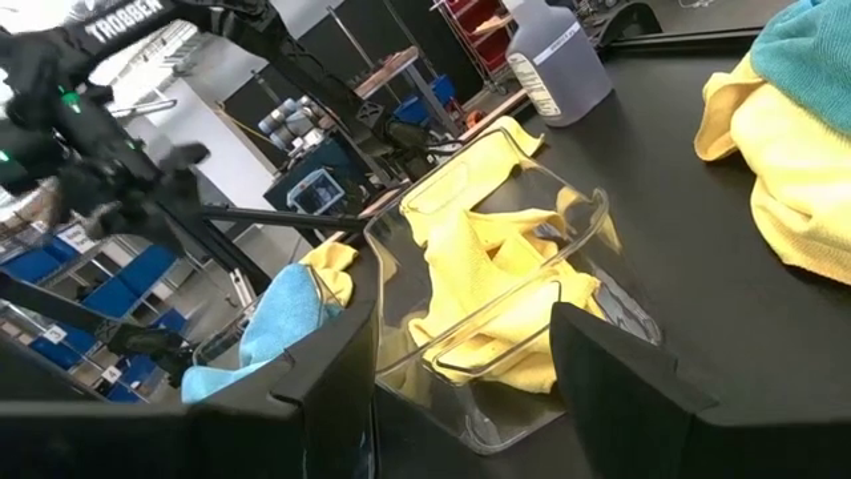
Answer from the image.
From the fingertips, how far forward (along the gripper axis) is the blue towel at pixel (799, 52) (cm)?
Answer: about 22.3 cm
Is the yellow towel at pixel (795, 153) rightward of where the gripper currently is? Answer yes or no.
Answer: yes
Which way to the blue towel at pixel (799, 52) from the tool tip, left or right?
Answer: right
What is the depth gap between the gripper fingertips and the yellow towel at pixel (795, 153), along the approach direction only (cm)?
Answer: about 17.1 cm
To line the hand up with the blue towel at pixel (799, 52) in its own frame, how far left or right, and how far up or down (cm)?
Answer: right by 24.5 cm and up by 7.5 cm
